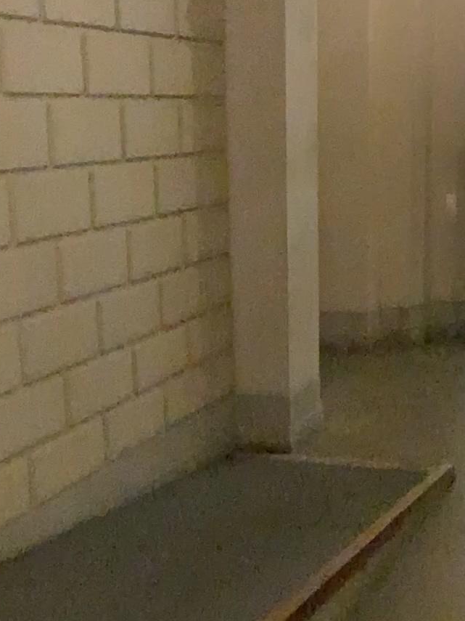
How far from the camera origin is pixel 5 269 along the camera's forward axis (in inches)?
174

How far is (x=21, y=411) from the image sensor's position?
180 inches

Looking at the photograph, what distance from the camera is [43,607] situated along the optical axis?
3.87 m

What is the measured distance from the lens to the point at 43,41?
4.68m

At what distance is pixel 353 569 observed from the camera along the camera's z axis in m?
4.46

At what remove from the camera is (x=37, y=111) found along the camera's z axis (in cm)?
464
